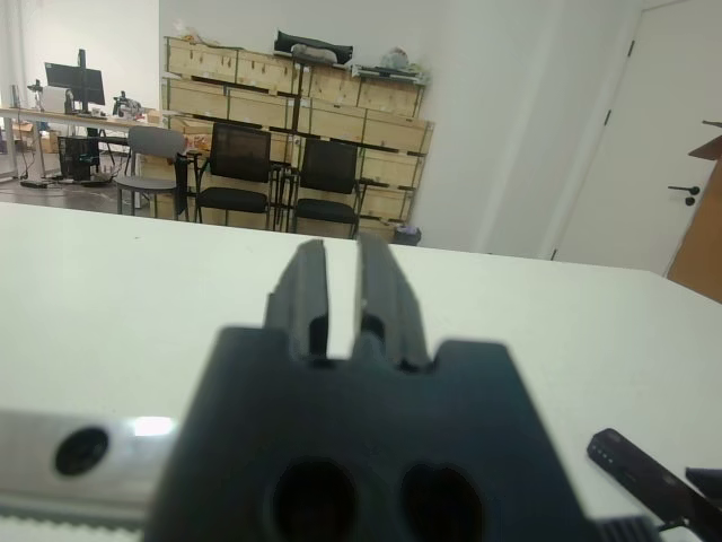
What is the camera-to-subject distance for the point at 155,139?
2.168 metres

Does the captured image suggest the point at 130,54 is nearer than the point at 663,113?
No

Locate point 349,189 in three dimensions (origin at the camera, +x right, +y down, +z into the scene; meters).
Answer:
(0.064, -0.657, 2.616)

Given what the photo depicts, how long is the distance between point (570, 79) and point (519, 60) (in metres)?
0.378

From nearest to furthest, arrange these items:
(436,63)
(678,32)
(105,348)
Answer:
(105,348), (678,32), (436,63)

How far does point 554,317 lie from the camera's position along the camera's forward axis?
50.3 centimetres

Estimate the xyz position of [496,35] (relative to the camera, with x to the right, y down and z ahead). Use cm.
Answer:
(114.0, -173.5, 241.5)

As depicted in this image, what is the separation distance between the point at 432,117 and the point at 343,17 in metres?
1.019

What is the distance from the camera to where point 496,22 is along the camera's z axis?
2395 millimetres

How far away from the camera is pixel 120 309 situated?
0.341m

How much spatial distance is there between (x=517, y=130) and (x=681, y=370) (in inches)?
101.47

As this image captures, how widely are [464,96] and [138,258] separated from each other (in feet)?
9.108

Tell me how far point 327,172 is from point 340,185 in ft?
0.458

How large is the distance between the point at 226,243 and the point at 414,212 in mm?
2469

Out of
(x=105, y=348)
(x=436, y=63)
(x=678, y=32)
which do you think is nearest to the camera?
(x=105, y=348)

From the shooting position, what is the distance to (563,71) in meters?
2.337

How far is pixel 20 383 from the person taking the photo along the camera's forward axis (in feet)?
0.770

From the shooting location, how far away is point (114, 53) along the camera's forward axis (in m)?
3.097

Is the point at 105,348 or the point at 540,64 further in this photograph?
the point at 540,64

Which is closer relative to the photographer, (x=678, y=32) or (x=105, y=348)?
(x=105, y=348)

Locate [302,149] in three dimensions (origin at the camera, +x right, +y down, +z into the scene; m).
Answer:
(-0.288, -0.931, 2.516)

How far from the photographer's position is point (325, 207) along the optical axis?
2538 millimetres

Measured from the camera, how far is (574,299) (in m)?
0.590
